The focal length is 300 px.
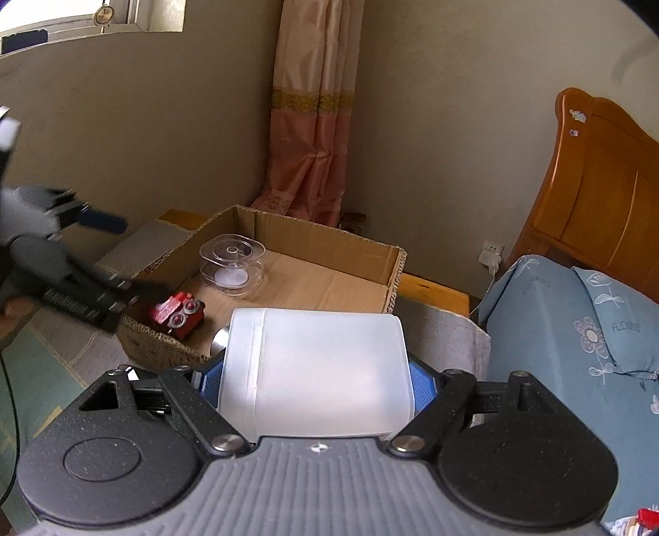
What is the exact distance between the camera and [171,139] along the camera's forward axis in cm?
52.9

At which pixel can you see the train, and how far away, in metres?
[177,316], 0.291 metres

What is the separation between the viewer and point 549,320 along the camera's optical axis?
23.33 inches

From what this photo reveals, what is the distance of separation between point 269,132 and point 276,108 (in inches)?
5.46

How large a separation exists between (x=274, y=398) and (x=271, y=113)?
2.907ft

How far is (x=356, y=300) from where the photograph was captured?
0.39 m

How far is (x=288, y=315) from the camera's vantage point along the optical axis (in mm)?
128

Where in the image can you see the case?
(232,264)

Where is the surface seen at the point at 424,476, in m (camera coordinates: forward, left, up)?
(0.046, -0.020, -0.036)

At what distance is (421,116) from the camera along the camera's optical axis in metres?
0.92

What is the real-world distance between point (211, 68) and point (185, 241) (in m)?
0.47

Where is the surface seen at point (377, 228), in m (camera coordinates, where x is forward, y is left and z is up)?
(1.229, -0.239, 0.221)

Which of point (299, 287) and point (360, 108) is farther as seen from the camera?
point (360, 108)

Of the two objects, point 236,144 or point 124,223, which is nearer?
point 124,223

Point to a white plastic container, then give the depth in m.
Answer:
(317,371), 0.112 m

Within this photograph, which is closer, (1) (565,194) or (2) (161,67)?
(2) (161,67)

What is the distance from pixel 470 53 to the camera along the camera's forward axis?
722 mm

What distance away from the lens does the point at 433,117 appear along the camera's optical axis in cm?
90.7

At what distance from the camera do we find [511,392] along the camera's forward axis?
0.07 m

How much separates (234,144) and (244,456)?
833mm

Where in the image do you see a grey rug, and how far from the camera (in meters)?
[445,330], 0.380 meters
